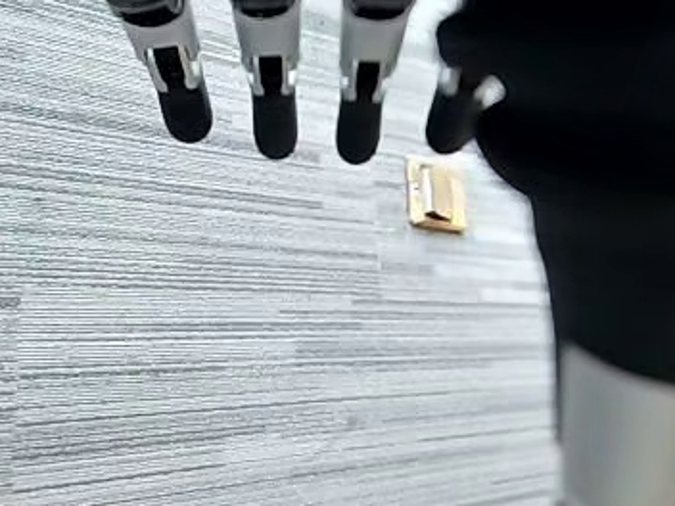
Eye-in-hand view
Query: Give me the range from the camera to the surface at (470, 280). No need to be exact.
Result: Estimated at 0.88 m.
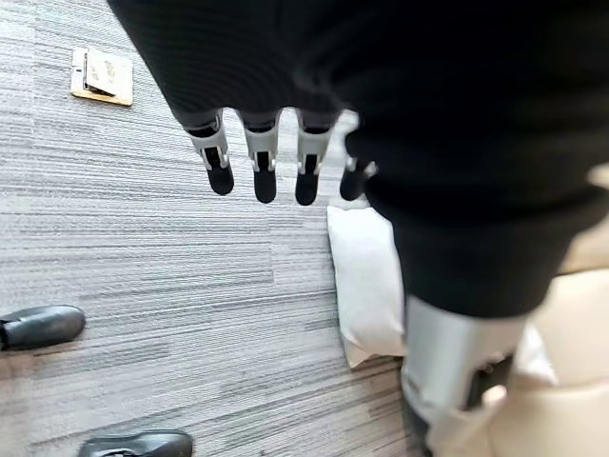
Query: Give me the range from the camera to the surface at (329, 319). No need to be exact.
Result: Estimated at 0.68 m.
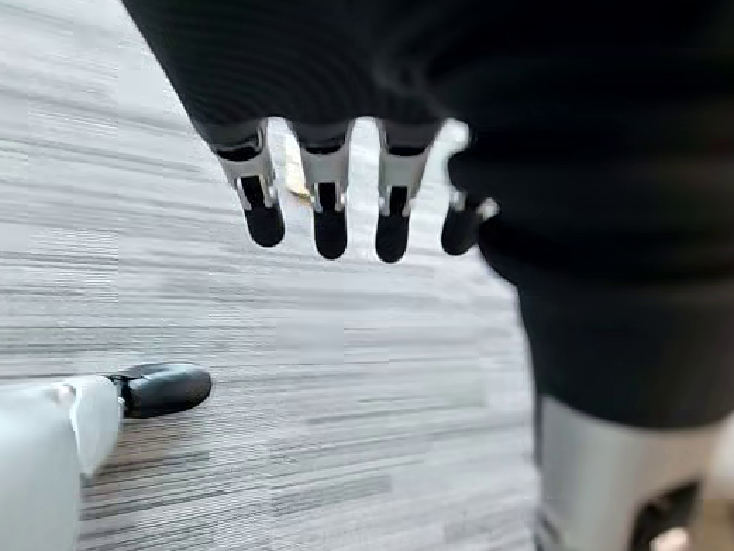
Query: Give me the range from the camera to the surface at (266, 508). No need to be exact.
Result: Estimated at 0.58 m.
